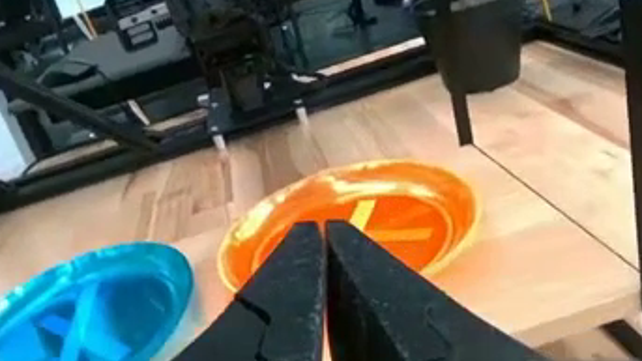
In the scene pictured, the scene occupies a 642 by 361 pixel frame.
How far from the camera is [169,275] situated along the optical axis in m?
0.380

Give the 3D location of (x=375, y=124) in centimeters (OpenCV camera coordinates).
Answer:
(5.7, -6.2, 66.9)

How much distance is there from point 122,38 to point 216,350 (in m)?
0.567

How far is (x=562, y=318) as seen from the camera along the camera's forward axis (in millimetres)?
280

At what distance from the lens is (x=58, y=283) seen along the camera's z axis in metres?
0.409

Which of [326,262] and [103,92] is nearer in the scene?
[326,262]

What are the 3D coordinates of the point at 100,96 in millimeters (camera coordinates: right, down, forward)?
(-391, -148, 1042)

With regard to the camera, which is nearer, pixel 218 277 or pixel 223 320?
pixel 223 320

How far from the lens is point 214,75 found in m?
0.742

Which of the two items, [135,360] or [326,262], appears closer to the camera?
[326,262]

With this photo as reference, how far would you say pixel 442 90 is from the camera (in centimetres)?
71.0

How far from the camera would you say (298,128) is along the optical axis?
28.62 inches

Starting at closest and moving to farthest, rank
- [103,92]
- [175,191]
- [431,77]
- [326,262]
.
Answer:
[326,262], [175,191], [431,77], [103,92]

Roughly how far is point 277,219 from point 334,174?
0.172 feet

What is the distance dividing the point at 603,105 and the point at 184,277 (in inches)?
16.00

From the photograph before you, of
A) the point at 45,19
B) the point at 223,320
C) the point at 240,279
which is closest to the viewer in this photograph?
the point at 223,320

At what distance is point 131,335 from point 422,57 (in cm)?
55.3

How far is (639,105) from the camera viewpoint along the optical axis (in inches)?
9.64

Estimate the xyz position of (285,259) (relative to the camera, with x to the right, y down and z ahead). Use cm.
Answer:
(-0.5, 1.1, 8.8)

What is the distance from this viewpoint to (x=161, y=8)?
1.876 feet

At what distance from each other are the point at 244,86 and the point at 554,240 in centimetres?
49.1

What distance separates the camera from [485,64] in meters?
0.646

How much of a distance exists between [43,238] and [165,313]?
0.339 meters
